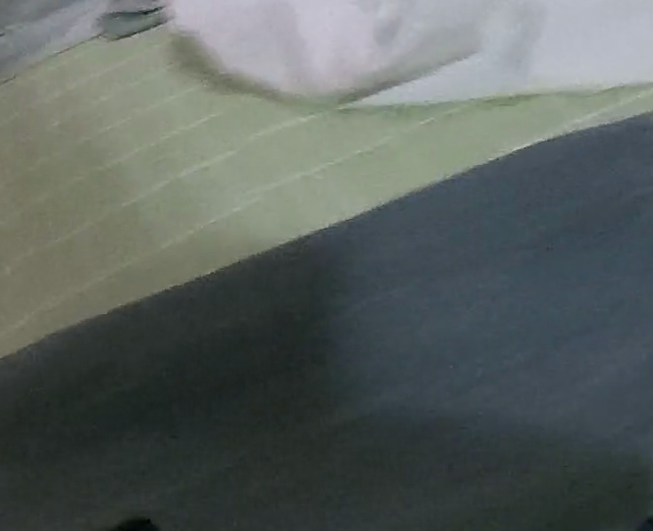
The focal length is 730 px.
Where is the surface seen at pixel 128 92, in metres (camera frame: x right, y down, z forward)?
(-0.129, -0.113, 0.453)

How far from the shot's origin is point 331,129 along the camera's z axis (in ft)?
1.188

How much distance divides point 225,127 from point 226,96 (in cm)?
3.5

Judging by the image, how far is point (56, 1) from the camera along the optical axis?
1.668 feet

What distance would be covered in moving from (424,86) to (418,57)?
0.019 m

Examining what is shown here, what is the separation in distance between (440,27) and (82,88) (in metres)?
0.264

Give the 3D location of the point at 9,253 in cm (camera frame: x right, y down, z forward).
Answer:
(-16.5, -0.9, 35.5)

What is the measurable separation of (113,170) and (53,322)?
11.2 cm

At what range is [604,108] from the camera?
12.77 inches

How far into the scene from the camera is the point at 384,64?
334 mm

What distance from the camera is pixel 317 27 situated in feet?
1.085

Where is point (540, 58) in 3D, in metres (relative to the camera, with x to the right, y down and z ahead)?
(0.099, -0.100, 0.326)

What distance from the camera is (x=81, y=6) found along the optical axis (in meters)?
0.519

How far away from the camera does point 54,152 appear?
42.1cm

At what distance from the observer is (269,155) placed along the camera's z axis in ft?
1.180

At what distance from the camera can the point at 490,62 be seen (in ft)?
1.100
